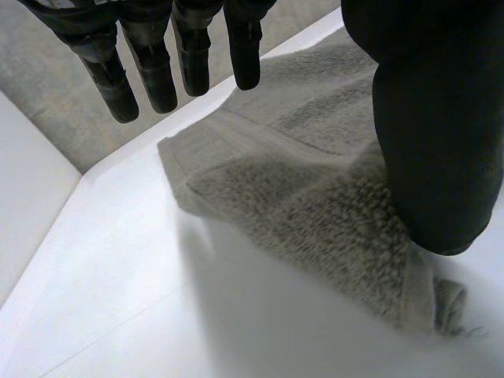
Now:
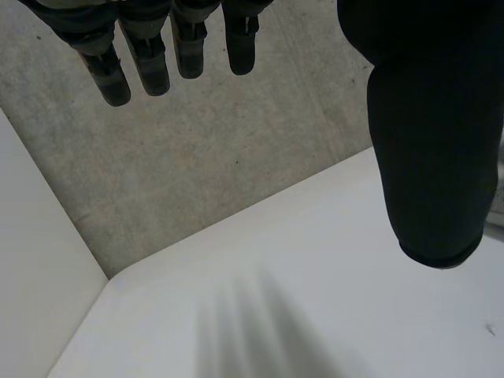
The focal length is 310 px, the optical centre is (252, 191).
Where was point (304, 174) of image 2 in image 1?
[269, 44]
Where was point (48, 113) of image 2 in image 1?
out of view
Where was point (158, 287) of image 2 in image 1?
[131, 164]
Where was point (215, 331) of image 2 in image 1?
[188, 173]
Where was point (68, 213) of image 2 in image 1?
[20, 109]
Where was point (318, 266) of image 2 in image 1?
[284, 104]
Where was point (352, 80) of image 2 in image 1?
out of view
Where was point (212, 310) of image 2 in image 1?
[184, 162]
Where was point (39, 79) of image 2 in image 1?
out of view
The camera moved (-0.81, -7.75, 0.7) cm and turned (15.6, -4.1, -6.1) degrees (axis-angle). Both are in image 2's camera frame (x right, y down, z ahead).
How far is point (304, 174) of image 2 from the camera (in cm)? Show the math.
Match in image 1: (269, 44)
Lens distortion: small
Without the rotation = (269, 44) rotated by (-15.6, 4.1, 6.1) degrees = (299, 140)
Disparity in y = 140 − 174 = -34 px
Pixels from centre = 140 − 191 = -51 px
Depth = (focal length × move down − pixels from centre × move ahead) / disparity = (310 × (-7.75) − (-51) × 0.7) / (-34) = (-2402.5 − (-35.7)) / (-34) = -2366.8 / (-34) = 69.6 cm
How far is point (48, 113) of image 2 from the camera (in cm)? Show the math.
Match in image 1: out of view, so can't triangulate
Estimated depth ≈ 59.0 cm
